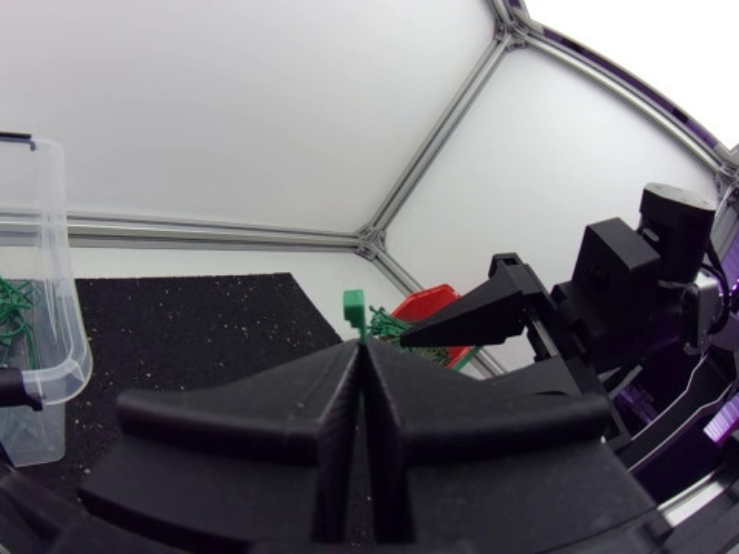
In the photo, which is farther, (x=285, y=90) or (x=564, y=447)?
(x=285, y=90)

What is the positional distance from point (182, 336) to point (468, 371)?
63.8 centimetres

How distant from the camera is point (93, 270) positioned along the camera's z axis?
377 mm

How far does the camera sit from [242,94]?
0.465 metres

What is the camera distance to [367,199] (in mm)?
895

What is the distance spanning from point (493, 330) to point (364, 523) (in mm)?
286

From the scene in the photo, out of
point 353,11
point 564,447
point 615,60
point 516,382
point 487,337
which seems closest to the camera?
point 564,447

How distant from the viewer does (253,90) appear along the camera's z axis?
472 mm

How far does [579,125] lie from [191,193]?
858mm

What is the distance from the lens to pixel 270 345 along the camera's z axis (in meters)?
0.484

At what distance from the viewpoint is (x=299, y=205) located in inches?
29.11

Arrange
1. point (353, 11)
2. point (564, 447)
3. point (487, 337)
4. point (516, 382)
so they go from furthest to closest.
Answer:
1. point (353, 11)
2. point (487, 337)
3. point (516, 382)
4. point (564, 447)

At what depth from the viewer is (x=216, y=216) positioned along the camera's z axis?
60.3cm

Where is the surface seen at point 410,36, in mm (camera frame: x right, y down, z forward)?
(87, -486, 584)

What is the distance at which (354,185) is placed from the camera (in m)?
0.821

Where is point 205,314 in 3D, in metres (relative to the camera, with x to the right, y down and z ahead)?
(-0.229, 0.056, 0.450)

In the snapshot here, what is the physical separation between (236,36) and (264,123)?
0.171 meters

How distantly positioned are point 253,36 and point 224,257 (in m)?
0.385

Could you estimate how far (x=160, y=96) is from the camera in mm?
374

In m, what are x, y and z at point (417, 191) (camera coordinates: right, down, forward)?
(0.134, -0.233, 0.930)

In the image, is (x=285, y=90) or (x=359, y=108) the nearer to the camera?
(x=285, y=90)

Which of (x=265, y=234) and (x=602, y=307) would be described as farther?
(x=265, y=234)

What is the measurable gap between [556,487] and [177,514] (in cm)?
4.3
